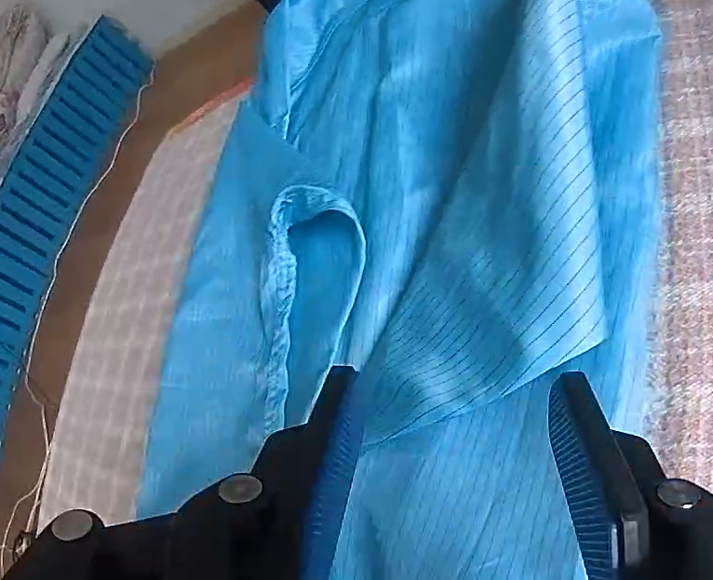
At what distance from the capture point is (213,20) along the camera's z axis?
5.642ft

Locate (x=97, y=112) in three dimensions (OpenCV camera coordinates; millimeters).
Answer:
(-922, -583, 1765)

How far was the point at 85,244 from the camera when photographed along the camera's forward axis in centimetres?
155.2

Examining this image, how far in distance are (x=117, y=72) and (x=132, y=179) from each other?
585 mm

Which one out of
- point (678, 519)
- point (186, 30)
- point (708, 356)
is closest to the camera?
point (678, 519)

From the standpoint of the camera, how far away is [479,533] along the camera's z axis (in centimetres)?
19.1

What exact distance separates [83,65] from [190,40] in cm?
39.8

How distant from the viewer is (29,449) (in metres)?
1.274

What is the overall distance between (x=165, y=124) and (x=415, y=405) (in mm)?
1543

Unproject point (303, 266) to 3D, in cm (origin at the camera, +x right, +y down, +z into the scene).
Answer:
(-3.0, -1.3, 32.1)

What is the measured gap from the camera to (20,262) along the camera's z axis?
5.093 feet

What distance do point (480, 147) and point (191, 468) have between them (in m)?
0.237

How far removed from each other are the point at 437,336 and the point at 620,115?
127 millimetres

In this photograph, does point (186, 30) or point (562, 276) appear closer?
point (562, 276)

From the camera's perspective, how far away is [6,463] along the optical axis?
53.27 inches

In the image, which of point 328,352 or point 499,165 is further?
point 328,352

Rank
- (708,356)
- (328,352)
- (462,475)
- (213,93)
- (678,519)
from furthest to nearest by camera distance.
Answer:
(213,93) > (328,352) > (462,475) > (708,356) > (678,519)

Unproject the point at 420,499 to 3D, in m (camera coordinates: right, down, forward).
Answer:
(0.023, 0.084, 0.215)

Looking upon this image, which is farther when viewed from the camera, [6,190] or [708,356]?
[6,190]

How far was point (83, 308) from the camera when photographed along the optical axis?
1369 mm

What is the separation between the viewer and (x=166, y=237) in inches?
19.87

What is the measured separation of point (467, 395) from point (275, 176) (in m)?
0.227

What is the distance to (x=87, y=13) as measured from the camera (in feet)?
5.734
